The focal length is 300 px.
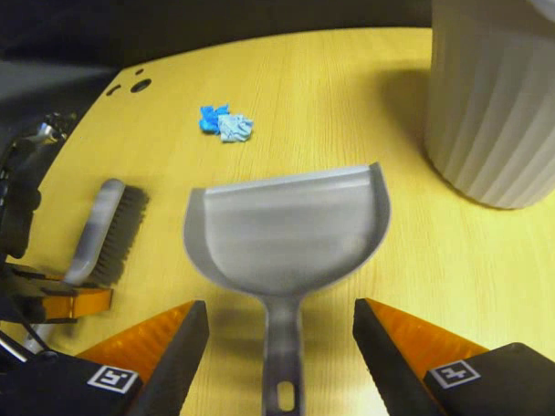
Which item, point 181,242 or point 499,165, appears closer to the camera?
point 499,165

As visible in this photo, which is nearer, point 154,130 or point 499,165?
point 499,165

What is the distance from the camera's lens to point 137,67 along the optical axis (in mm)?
604

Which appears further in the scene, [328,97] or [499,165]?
[328,97]

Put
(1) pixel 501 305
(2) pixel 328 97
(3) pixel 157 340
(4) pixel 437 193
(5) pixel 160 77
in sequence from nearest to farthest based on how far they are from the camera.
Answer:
(3) pixel 157 340
(1) pixel 501 305
(4) pixel 437 193
(2) pixel 328 97
(5) pixel 160 77

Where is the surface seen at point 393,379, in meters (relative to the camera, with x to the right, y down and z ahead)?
(0.043, 0.074, 0.086)

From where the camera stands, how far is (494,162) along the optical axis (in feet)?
0.65

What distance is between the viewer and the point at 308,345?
0.722ft

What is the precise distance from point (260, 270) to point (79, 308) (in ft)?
0.59

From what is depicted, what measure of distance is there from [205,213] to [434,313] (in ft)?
0.82

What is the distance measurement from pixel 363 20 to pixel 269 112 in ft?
1.16

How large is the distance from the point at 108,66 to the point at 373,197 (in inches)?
28.52

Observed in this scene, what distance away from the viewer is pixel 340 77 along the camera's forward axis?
410 mm

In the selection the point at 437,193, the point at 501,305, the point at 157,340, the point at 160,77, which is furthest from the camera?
the point at 160,77

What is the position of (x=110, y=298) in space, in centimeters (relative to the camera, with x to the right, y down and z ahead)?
(-17.9, 11.7, 26.9)

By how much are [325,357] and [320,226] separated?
0.447 ft

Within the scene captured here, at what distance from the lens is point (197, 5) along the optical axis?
0.44 m

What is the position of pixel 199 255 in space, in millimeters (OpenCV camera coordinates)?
(-72, 51, 262)

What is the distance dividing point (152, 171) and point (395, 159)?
30.8 centimetres

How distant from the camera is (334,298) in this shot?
238 millimetres

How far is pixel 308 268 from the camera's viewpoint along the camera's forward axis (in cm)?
25.5

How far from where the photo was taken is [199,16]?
46.6 centimetres

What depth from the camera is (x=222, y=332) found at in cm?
23.9
